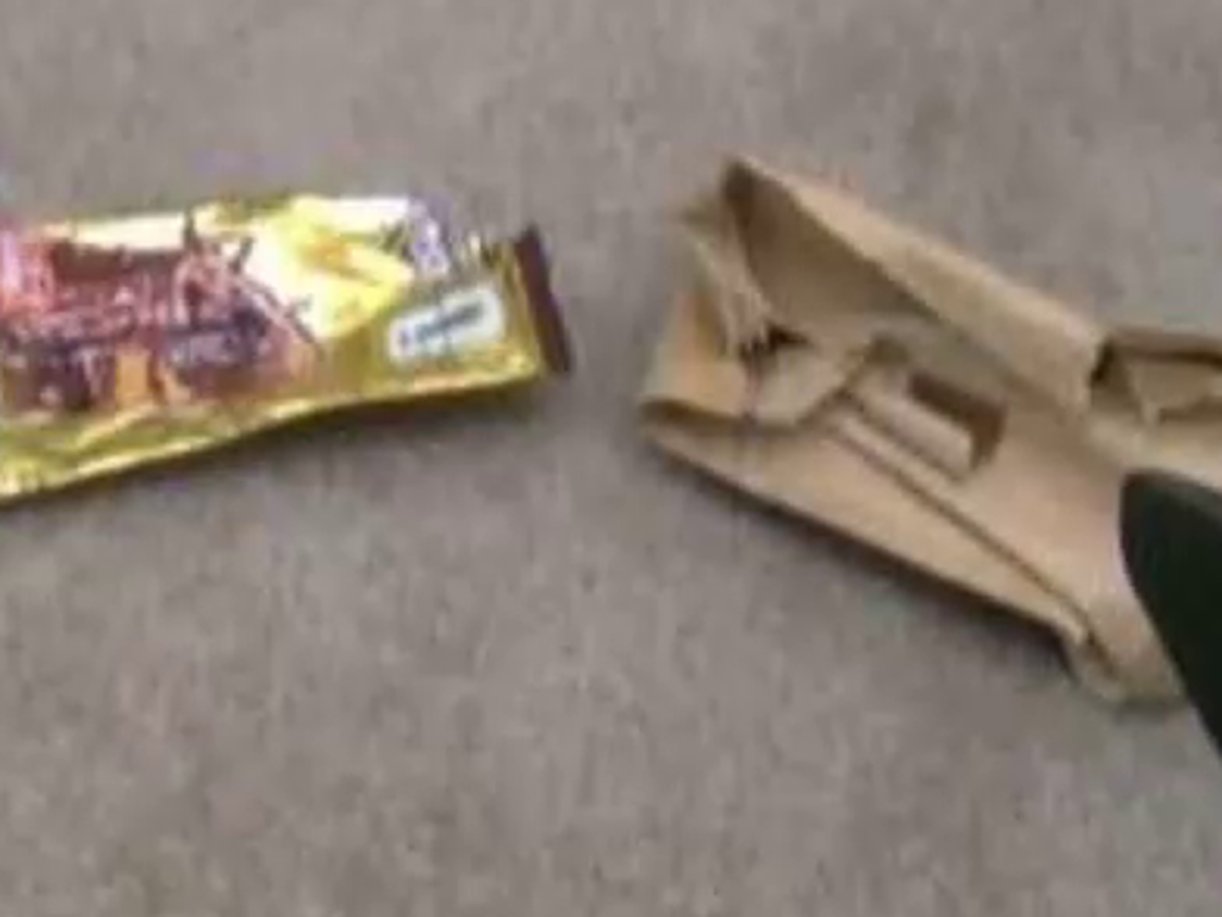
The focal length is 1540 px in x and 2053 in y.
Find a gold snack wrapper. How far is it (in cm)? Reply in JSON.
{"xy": [26, 357], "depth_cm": 39.6}
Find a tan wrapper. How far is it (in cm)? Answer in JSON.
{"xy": [855, 372], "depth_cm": 36.0}
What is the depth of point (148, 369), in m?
0.393
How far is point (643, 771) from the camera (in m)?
0.332
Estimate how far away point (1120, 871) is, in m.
0.315
